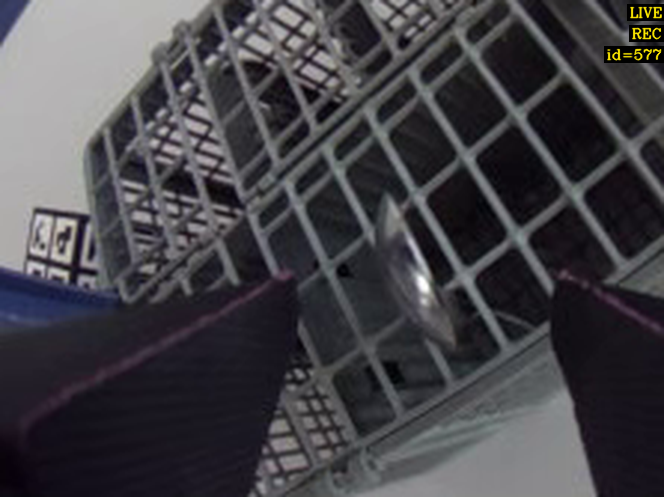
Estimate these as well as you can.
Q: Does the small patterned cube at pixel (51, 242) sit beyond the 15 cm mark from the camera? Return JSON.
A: {"result": true}
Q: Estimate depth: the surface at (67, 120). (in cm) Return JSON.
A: {"result_cm": 49.0}
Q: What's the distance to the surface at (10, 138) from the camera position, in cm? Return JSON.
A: {"result_cm": 55.5}
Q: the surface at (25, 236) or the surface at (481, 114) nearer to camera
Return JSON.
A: {"result": "surface at (481, 114)"}
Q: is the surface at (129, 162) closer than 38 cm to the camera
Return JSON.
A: {"result": true}
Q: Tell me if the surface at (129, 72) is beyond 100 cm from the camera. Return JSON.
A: {"result": false}
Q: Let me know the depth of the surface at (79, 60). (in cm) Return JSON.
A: {"result_cm": 49.6}
